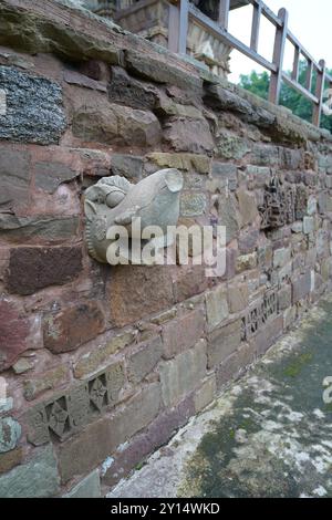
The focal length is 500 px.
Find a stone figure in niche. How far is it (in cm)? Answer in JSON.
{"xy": [132, 214], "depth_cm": 215.2}
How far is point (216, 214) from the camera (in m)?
3.308
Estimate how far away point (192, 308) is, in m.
3.098
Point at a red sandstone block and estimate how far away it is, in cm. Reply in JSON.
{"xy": [72, 326], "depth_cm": 228.7}
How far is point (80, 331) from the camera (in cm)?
232.5
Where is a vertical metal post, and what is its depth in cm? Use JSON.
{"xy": [278, 56], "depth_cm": 422.5}
